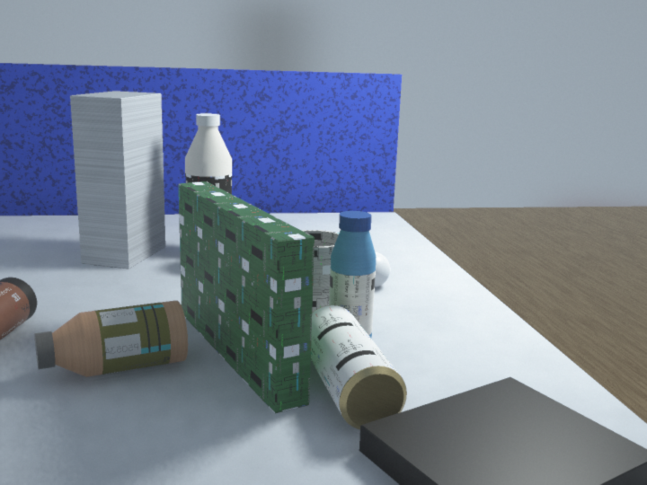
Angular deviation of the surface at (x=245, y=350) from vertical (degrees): 0°
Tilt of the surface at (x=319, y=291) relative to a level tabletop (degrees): 80°
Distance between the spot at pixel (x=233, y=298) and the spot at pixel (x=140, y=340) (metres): 0.084 m
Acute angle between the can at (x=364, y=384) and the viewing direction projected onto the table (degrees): 15°
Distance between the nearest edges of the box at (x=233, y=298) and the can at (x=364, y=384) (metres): 0.011 m
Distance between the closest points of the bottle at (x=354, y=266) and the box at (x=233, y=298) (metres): 0.071 m
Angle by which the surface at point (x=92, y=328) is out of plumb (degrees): 51°
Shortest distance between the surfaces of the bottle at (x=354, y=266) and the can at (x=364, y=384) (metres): 0.004 m
